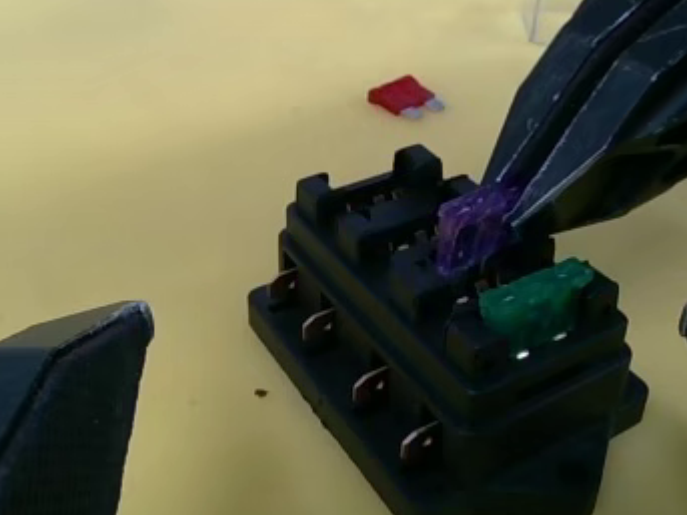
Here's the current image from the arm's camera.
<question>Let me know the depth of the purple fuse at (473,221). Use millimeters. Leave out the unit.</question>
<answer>123</answer>
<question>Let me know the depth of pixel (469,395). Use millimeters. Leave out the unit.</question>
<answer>116</answer>
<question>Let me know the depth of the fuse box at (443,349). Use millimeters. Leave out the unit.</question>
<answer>122</answer>
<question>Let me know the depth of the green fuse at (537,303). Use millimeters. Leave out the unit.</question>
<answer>119</answer>
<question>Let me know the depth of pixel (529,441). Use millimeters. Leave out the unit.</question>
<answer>126</answer>
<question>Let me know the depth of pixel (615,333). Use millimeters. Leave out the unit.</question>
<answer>126</answer>
